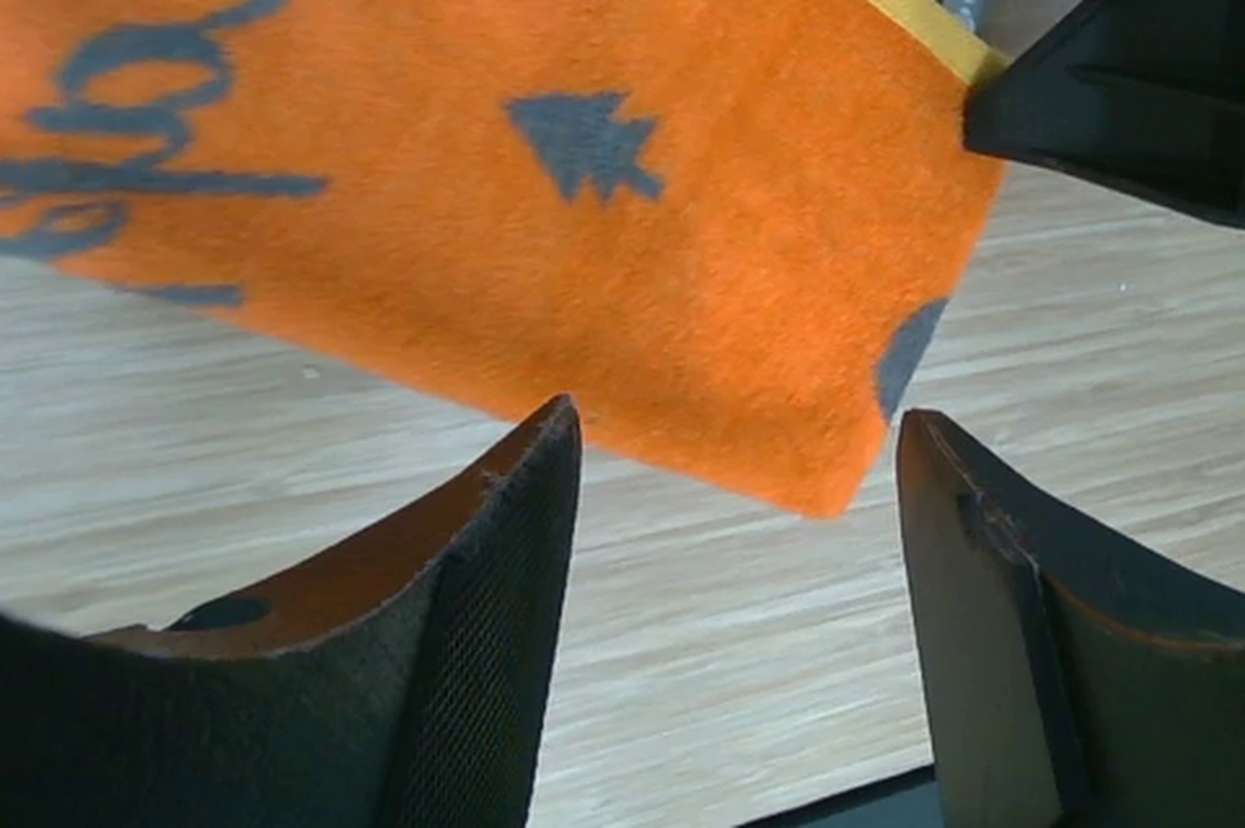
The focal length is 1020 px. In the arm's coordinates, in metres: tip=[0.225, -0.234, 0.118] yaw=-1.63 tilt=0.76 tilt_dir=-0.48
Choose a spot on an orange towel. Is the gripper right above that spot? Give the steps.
Orange towel: pixel (371, 34)
Going straight down, the gripper lands at: (602, 311)
Offset right in the image ≈ -0.046 m
Offset up in the image ≈ 0.061 m
Image right, in the arm's axes = (cos(yaw), sin(yaw)) = (cos(-1.63), sin(-1.63)) = (-0.059, -0.998)
Image up, in the arm's axes = (-sin(yaw), cos(yaw)) = (0.998, -0.059)
Move = offset right * image right + offset up * image up = -0.046 * (-0.059, -0.998) + 0.061 * (0.998, -0.059) = (0.064, 0.042) m
Target = tip + move = (0.225, -0.234) + (0.064, 0.042) = (0.289, -0.192) m
Distance to move = sqrt(0.064^2 + 0.042^2) = 0.077 m
Lined up (within 0.02 m)? 0.077 >= 0.02, so no
